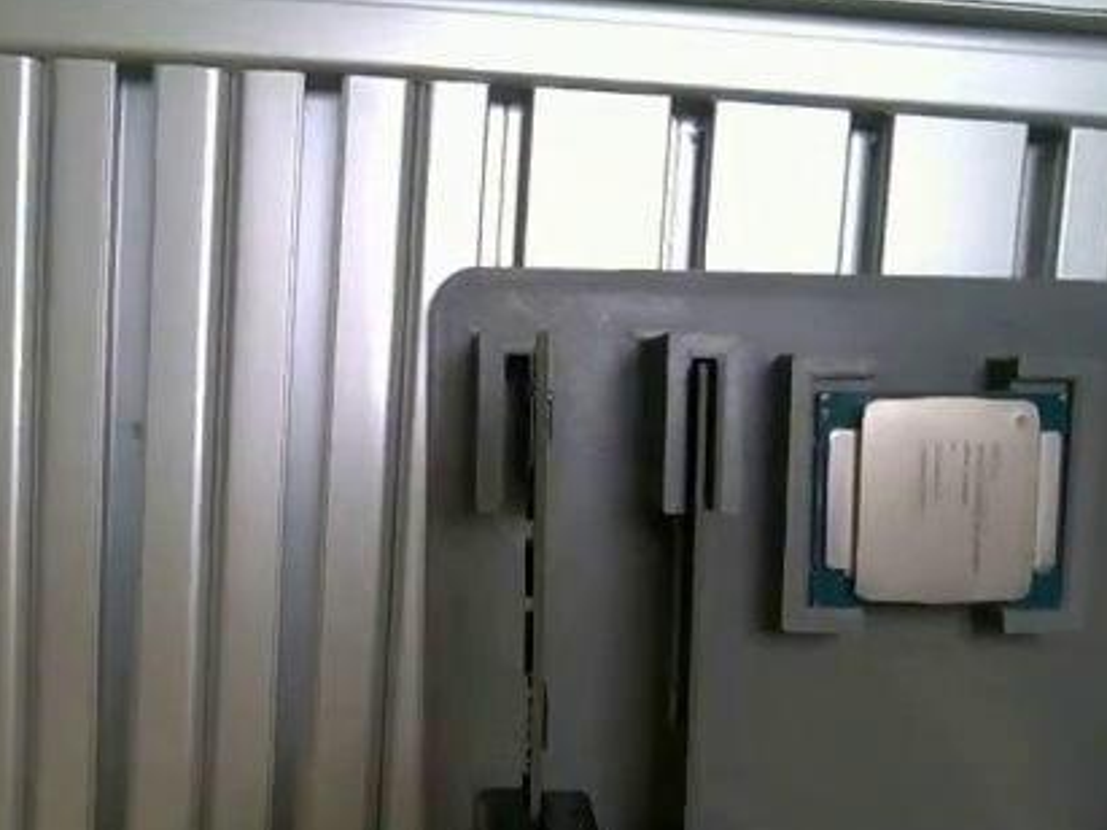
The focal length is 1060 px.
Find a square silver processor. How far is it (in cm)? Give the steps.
Pixel: (946, 478)
Edges: (944, 397), (949, 604)
Apparent size = sqrt((949 - 944)^2 + (604 - 397)^2) = 207 px
True size ≈ 4.2 cm
Distance from the camera = focal length * true size / apparent size = 1060 * 4.2 / 207 = 21.5 cm
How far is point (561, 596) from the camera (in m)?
0.23
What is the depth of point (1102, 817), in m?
0.23
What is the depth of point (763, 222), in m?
0.23
